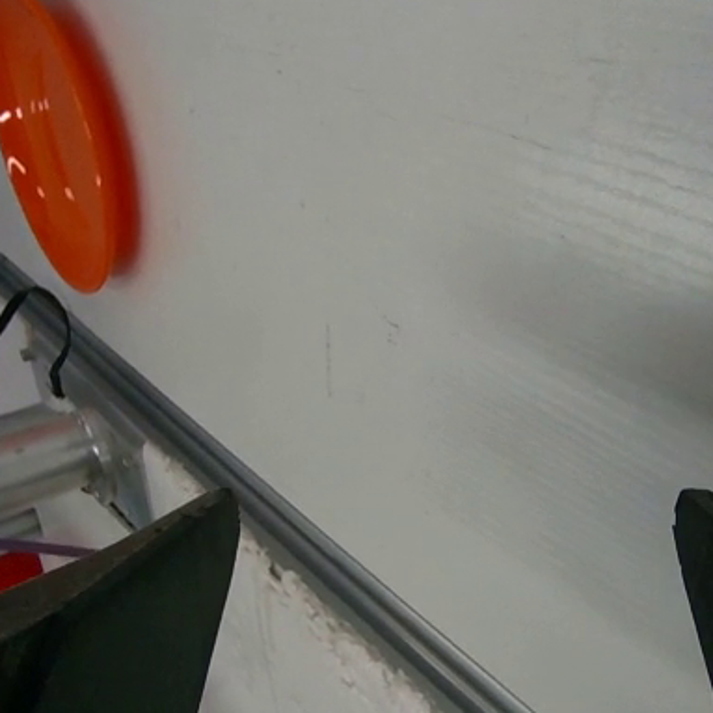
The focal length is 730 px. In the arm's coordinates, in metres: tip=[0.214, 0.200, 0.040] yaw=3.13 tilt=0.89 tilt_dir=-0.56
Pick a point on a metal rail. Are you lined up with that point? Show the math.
Metal rail: at (341, 585)
Going straight down, the gripper lands at: (609, 424)
Offset right in the picture: about -0.131 m
Offset up in the picture: about -0.127 m
Picture right, in the arm's axes = (cos(yaw), sin(yaw)) = (cos(3.13), sin(3.13)) = (-1.000, 0.012)
Picture up, in the arm's axes = (-sin(yaw), cos(yaw)) = (-0.012, -1.000)
Move = offset right * picture right + offset up * picture up = -0.131 * (-1.000, 0.012) + (-0.127) * (-0.012, -1.000) = (0.133, 0.125) m
Target = tip + move = (0.214, 0.200) + (0.133, 0.125) = (0.347, 0.325) m
Distance to move = sqrt(0.133^2 + 0.125^2) = 0.183 m
Lined up (within 0.02 m)? 0.183 >= 0.02, so no
